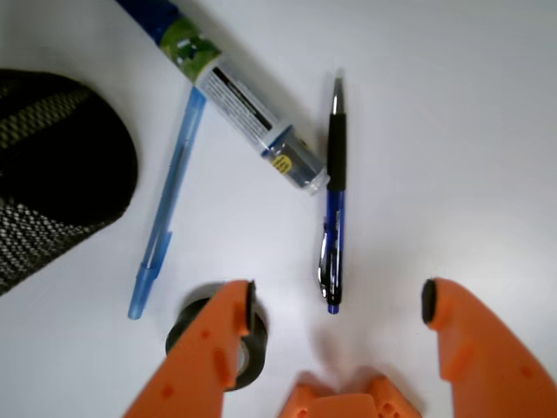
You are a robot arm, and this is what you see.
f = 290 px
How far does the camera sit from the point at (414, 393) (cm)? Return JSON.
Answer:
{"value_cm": 21.9}
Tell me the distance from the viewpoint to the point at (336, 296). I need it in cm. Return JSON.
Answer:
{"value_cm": 18.0}
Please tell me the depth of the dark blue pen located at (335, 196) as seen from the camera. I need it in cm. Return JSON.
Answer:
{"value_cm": 16.0}
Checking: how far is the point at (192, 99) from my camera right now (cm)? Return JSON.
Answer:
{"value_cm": 14.9}
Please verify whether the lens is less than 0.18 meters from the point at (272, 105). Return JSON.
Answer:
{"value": true}
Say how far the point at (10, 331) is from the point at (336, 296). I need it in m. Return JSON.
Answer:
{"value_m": 0.238}
